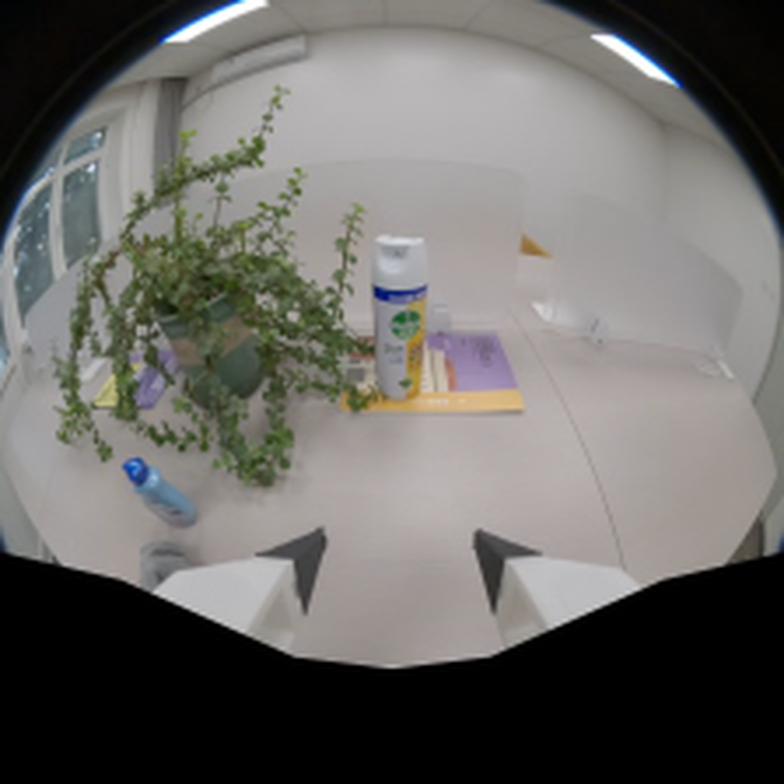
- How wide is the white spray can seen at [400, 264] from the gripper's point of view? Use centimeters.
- approximately 5.5 centimeters
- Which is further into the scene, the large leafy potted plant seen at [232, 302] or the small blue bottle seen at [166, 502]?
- the large leafy potted plant
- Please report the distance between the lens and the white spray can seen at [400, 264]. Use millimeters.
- approximately 298 millimeters
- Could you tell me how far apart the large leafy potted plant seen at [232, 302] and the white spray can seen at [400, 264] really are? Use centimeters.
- approximately 21.6 centimeters
